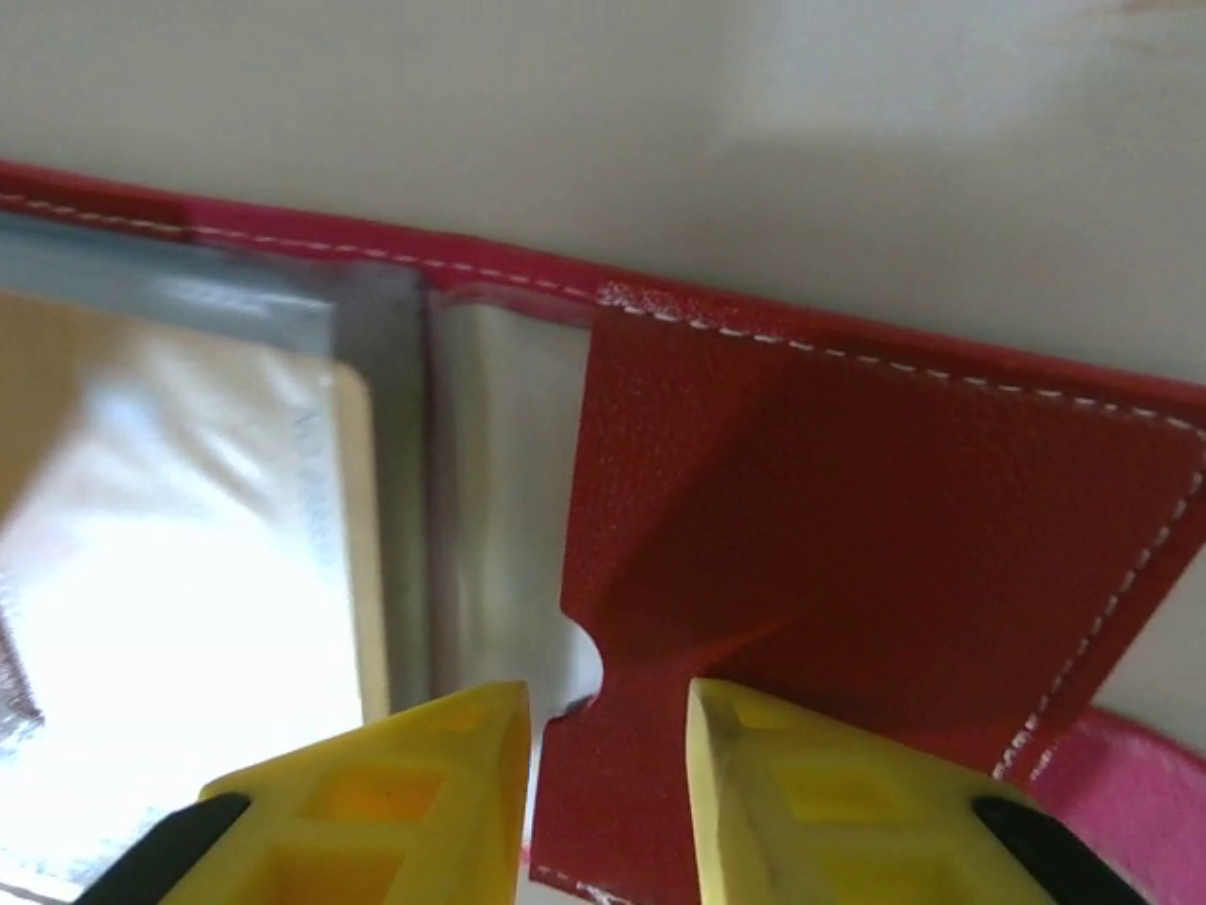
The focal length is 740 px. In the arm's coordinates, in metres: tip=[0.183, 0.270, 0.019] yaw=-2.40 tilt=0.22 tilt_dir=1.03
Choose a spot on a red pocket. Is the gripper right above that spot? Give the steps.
Red pocket: pixel (848, 528)
Going straight down, the gripper lands at: (614, 702)
Error right in the image ~ 0.025 m
Error up in the image ~ 0.032 m
Image right, in the arm's axes = (cos(yaw), sin(yaw)) = (cos(-2.40), sin(-2.40)) = (-0.737, -0.675)
Image up, in the arm's axes = (-sin(yaw), cos(yaw)) = (0.675, -0.737)
Move = error right * image right + error up * image up = 0.025 * (-0.737, -0.675) + 0.032 * (0.675, -0.737) = (0.003, -0.040) m
Target = tip + move = (0.183, 0.270) + (0.003, -0.040) = (0.186, 0.230) m
Distance to move = sqrt(0.003**2 + (-0.040)**2) = 0.040 m
Lined up (within 0.02 m)? 0.040 >= 0.02, so no
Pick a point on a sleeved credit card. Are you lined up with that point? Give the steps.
Sleeved credit card: pixel (170, 491)
Going straight down, the gripper lands at: (614, 702)
Error right in the image ~ -0.049 m
Error up in the image ~ 0.031 m
Image right, in the arm's axes = (cos(yaw), sin(yaw)) = (cos(-2.40), sin(-2.40)) = (-0.737, -0.675)
Image up, in the arm's axes = (-sin(yaw), cos(yaw)) = (0.675, -0.737)
Move = error right * image right + error up * image up = -0.049 * (-0.737, -0.675) + 0.031 * (0.675, -0.737) = (0.057, 0.010) m
Target = tip + move = (0.183, 0.270) + (0.057, 0.010) = (0.240, 0.280) m
Distance to move = sqrt(0.057**2 + 0.010**2) = 0.058 m
Lined up (within 0.02 m)? 0.058 >= 0.02, so no
